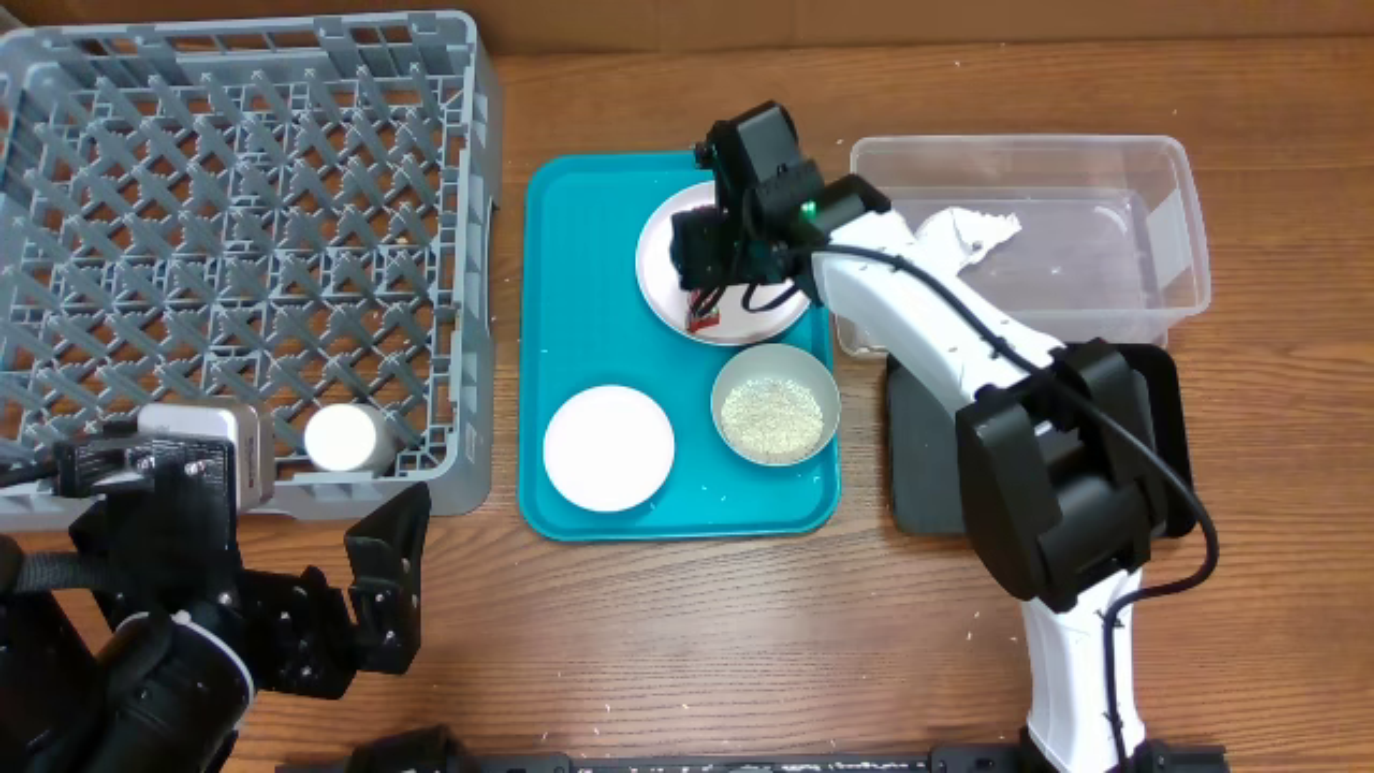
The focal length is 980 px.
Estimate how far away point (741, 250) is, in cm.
78.4
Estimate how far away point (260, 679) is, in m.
0.384
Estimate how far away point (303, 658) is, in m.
0.397
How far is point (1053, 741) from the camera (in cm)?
66.2
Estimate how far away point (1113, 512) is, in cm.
52.7
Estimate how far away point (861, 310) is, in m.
0.624
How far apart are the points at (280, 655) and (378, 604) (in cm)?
4.4
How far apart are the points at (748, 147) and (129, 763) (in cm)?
53.0
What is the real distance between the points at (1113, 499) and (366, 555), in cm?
38.3
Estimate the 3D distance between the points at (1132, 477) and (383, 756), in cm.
52.5
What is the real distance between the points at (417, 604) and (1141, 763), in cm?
51.6
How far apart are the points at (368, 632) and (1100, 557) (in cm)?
38.0
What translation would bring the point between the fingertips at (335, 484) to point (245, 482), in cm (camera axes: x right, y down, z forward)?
-4.7, 0.0, 0.6
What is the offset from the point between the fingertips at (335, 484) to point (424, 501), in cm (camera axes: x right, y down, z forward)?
4.9, 0.6, -2.1
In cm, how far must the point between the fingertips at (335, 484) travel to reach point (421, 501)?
5.5
